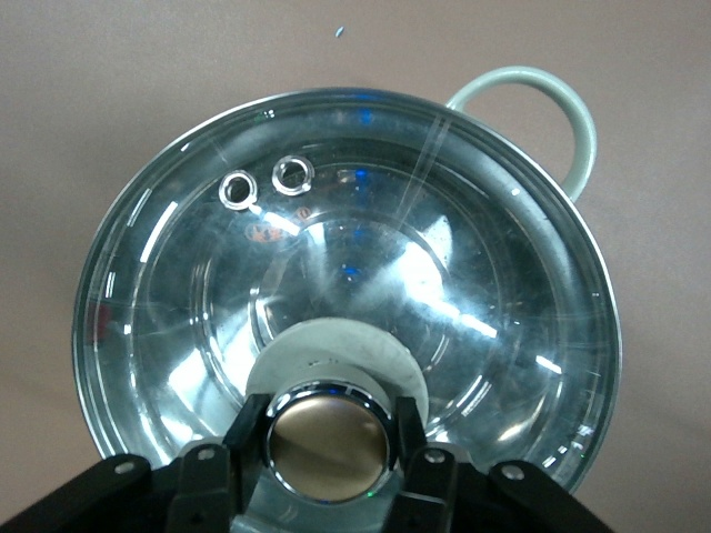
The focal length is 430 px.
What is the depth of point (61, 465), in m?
0.356
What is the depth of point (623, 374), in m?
0.322
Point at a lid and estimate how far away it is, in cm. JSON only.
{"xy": [373, 208], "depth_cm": 20.1}
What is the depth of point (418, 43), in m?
0.284
